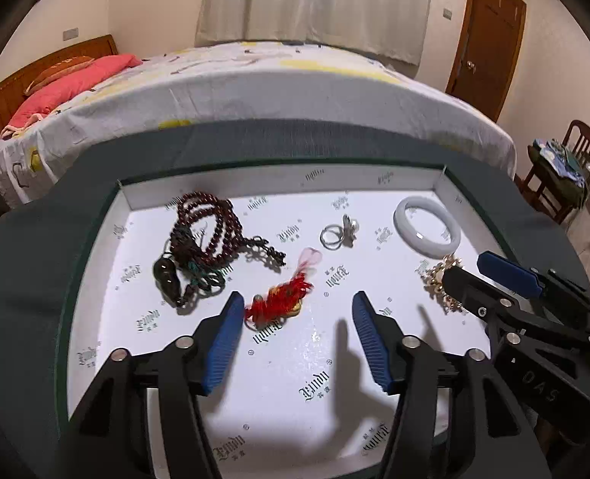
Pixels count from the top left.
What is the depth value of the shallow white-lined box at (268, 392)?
10.5 cm
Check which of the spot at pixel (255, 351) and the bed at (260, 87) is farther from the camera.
the bed at (260, 87)
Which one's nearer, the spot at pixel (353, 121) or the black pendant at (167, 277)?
the black pendant at (167, 277)
